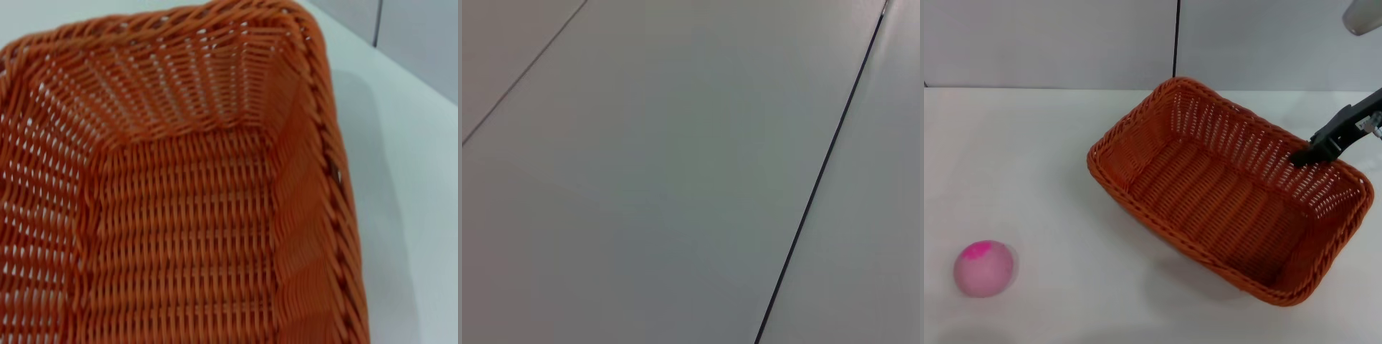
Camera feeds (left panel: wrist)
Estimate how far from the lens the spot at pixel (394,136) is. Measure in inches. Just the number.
12.7

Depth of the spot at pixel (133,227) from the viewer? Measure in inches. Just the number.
12.7

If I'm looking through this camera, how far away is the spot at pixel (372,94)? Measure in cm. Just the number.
33.9

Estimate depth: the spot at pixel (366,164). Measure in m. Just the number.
0.320

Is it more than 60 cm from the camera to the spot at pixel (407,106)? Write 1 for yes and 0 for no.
0

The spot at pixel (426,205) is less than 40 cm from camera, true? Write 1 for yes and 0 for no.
1

